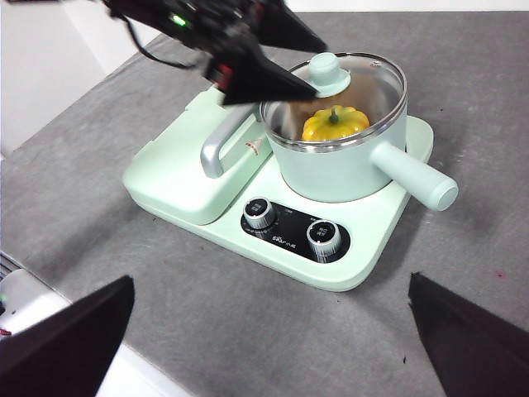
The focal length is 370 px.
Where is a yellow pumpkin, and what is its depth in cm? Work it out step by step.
Position in the image: (339, 121)
Edges: (303, 130), (364, 114)
Apparent span = √((364 - 303)² + (130 - 114)²) = 63 px
True span ≈ 7.2 cm
Distance from the camera = focal length · true span / apparent span = 370 · 7.2 / 63 = 42.3 cm
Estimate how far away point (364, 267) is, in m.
0.36
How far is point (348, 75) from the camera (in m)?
0.38
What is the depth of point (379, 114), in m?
0.42
